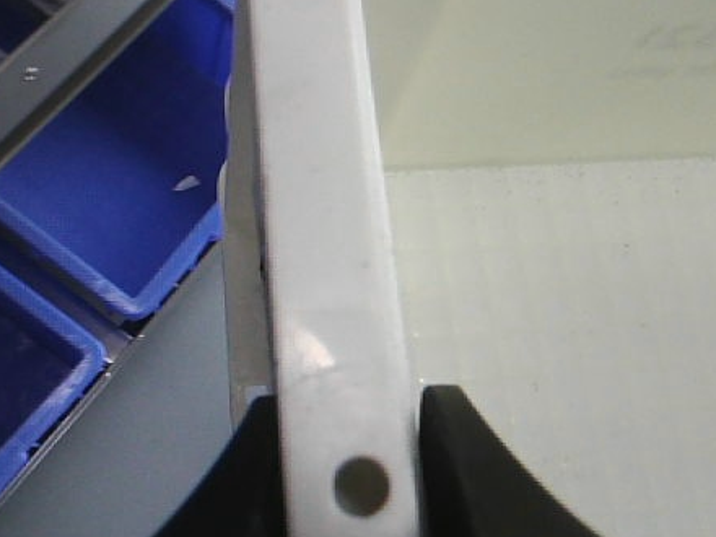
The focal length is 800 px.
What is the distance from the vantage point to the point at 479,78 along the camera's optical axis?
0.906 feet

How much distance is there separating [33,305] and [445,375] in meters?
0.578

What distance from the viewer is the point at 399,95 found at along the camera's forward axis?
27.8cm

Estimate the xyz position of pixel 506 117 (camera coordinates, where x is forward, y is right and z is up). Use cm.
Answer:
(31.2, 5.8, 5.8)

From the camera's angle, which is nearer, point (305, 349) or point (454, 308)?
point (305, 349)

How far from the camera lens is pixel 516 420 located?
1.027 feet

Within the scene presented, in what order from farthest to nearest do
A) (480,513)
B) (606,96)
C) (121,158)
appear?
(121,158), (606,96), (480,513)

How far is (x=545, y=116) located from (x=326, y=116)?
0.227 meters

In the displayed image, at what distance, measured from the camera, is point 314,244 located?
3.88 inches

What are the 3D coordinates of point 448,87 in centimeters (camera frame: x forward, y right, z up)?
(28.0, 3.1, 6.3)

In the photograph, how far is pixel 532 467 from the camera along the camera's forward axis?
30.6 centimetres

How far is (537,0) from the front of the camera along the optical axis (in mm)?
234

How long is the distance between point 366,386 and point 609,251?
28.1 cm

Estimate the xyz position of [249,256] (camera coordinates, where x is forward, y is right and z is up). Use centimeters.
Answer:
(16.1, -2.2, 0.2)

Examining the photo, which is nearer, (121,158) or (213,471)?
(213,471)

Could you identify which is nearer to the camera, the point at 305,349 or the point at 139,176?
the point at 305,349

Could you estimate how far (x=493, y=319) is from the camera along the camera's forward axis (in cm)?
32.9

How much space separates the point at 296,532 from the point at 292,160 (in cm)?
4.5

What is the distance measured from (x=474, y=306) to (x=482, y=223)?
3.9 cm

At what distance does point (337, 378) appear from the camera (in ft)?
0.304

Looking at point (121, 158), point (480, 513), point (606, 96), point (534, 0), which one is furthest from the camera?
point (121, 158)

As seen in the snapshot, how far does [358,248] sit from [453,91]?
0.651ft

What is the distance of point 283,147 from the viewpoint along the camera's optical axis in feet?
0.337
